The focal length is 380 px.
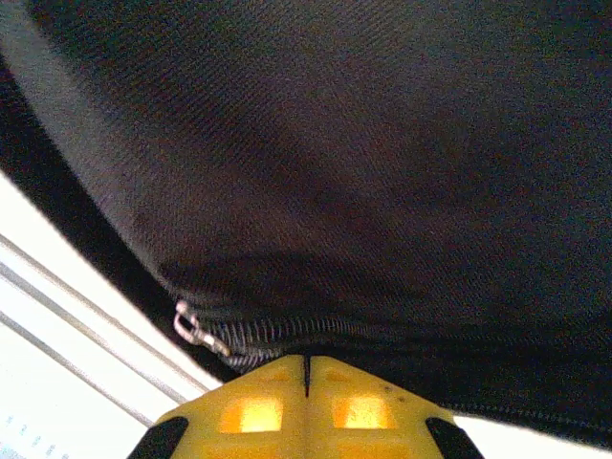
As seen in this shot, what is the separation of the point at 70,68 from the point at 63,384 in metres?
0.188

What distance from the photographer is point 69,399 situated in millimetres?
231

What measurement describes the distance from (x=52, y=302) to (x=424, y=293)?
205 millimetres

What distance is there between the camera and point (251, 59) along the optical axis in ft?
0.490

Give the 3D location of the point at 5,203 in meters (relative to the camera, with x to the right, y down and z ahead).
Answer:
(-0.165, -0.017, 0.204)

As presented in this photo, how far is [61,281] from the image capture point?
21.0cm

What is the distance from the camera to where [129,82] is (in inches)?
5.80

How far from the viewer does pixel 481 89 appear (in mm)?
148

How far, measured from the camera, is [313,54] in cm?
14.8

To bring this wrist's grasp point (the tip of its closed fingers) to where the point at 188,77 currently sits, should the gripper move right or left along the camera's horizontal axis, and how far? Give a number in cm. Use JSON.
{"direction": "left", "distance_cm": 4.8}

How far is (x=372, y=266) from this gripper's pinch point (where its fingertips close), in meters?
0.083

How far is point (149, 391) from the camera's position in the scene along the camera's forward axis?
0.217 metres

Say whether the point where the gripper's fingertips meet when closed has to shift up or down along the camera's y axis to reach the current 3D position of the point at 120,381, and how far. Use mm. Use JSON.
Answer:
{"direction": "down", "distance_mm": 51}

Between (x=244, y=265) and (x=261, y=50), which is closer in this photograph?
(x=261, y=50)

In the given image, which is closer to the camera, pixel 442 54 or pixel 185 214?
pixel 442 54

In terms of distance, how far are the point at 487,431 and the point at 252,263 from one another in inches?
5.98

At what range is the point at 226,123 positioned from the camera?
15.6 centimetres

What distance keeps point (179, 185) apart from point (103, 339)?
0.377 feet

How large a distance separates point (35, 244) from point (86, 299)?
4.1cm

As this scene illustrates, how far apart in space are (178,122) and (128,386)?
0.159 m

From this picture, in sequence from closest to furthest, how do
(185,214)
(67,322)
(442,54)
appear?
(442,54)
(185,214)
(67,322)

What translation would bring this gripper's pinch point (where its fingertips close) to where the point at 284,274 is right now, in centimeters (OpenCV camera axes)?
(-1.0, -1.7, 7.4)

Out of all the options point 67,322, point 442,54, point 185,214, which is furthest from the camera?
point 67,322

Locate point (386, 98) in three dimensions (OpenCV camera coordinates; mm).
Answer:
(33, -55, 151)

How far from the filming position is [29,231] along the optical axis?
0.206 m

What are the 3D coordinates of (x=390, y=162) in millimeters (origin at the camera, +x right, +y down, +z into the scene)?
(36, -31, 161)

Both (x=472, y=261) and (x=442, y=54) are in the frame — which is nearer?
(x=442, y=54)
